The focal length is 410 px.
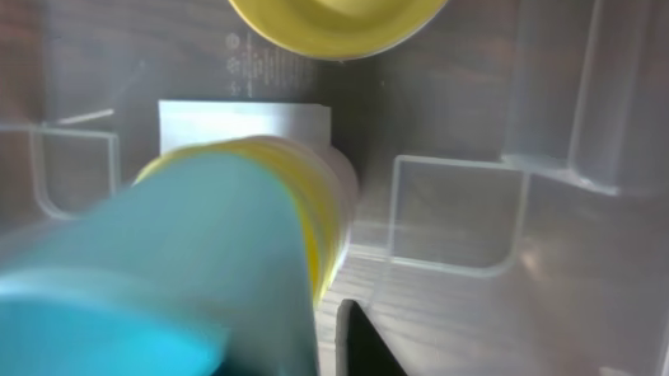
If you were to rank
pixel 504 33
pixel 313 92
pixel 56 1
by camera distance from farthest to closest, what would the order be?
pixel 56 1 > pixel 313 92 > pixel 504 33

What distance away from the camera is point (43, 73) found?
29.8 cm

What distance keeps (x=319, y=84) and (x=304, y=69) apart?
0.014 meters

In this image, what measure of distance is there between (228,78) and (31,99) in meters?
0.170

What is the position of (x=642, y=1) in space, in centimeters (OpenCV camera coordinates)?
(15.7, -9.5, 21.7)

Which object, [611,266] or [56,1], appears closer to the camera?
[611,266]

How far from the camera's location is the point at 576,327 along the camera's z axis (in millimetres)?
258

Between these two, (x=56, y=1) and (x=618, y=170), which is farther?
(x=56, y=1)

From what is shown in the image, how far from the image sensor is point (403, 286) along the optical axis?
27.6 cm

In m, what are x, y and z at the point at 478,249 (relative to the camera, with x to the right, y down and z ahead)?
(0.089, 0.038, 0.261)

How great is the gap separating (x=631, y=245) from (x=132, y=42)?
33.9 cm

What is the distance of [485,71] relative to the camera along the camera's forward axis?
0.238 meters

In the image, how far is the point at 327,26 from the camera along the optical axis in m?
0.204

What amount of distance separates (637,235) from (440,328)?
0.125 metres

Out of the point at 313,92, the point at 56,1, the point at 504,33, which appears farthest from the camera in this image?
the point at 56,1

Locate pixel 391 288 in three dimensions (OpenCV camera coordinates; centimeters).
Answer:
(3.7, 6.7, 27.8)

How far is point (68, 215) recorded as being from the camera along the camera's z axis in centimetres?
32.1

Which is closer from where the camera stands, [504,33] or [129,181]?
[504,33]

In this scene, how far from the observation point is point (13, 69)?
0.303 metres

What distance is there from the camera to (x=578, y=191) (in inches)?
9.54

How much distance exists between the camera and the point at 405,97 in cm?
25.0

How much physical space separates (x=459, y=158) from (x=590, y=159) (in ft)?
0.228
